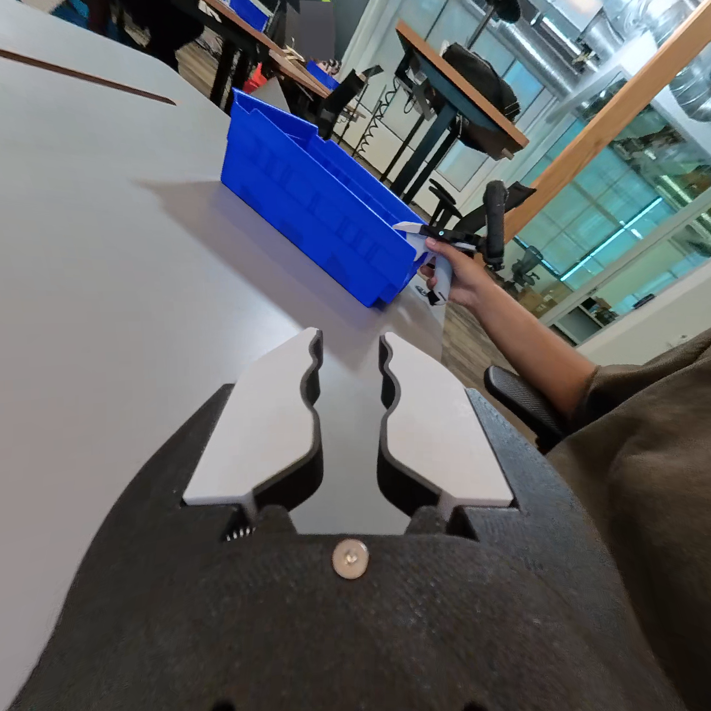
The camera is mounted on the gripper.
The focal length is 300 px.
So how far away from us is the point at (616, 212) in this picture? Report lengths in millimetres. It's about 4672 mm away.
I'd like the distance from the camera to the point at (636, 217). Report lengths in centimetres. Looks like 454.0 cm.
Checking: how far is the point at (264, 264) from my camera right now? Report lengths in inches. 13.1 in from the camera.
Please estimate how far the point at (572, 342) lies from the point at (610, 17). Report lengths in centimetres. 362.7 cm or so.
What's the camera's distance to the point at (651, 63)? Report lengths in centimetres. The camera is 186.8 cm from the point at (651, 63).
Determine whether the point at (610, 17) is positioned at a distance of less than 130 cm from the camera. No
